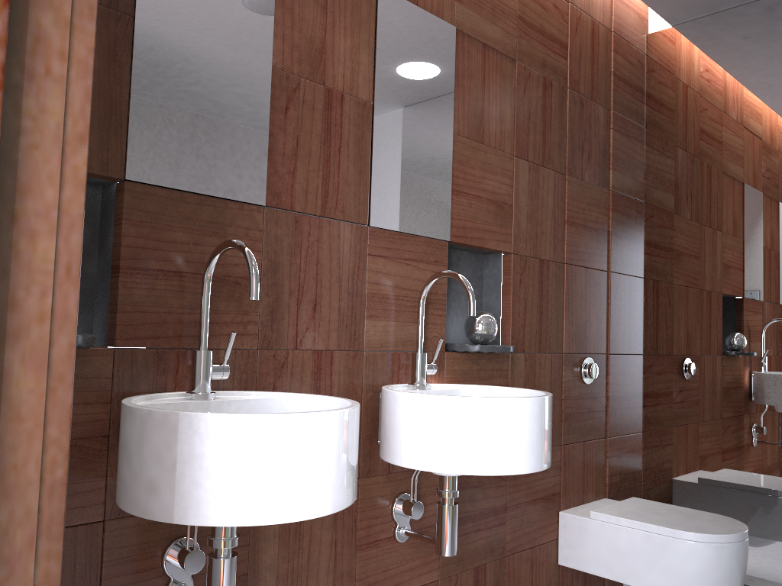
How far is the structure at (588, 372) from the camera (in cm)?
246.7
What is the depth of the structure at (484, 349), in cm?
204.0
